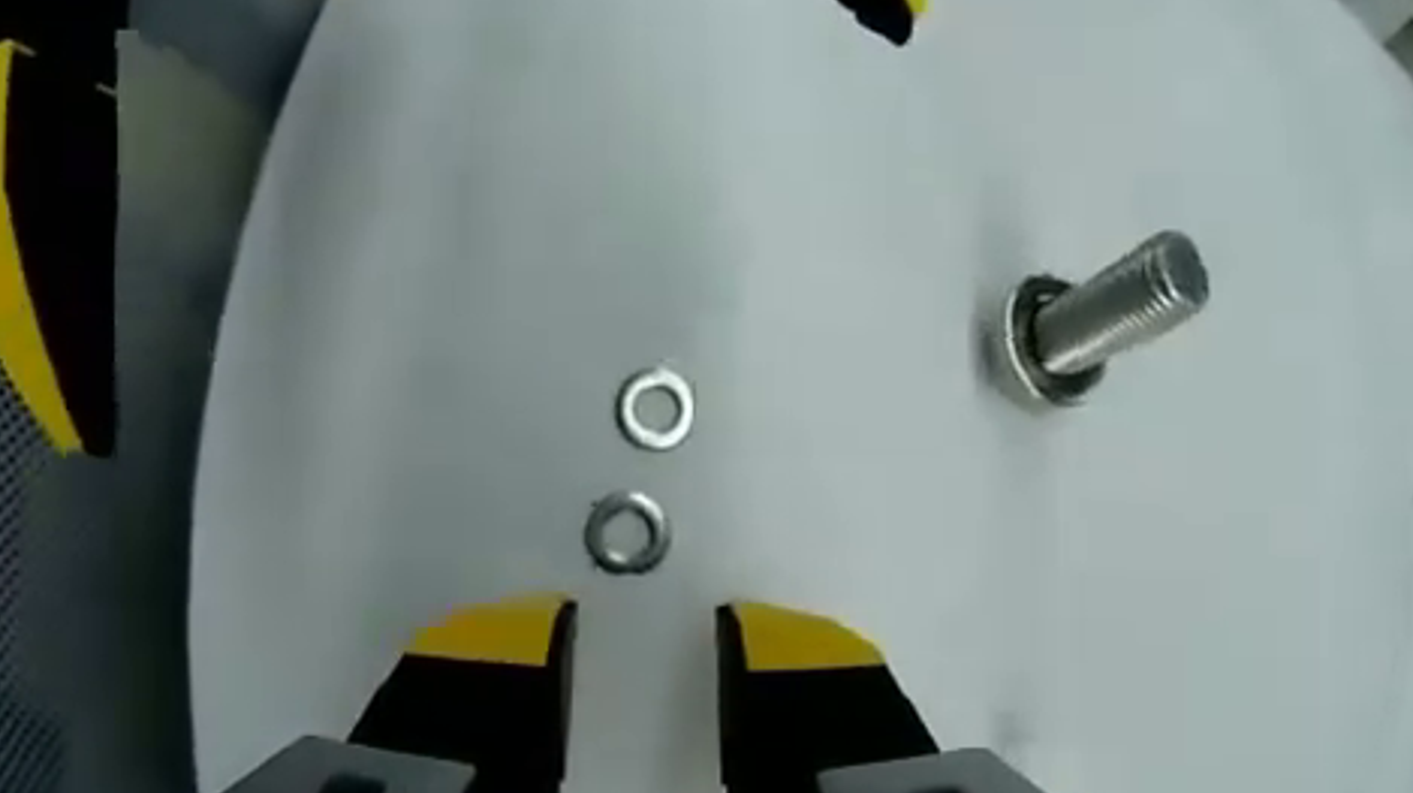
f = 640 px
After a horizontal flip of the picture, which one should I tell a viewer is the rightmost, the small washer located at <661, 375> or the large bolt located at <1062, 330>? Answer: The small washer.
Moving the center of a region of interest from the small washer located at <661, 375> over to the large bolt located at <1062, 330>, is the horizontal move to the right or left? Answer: Right.
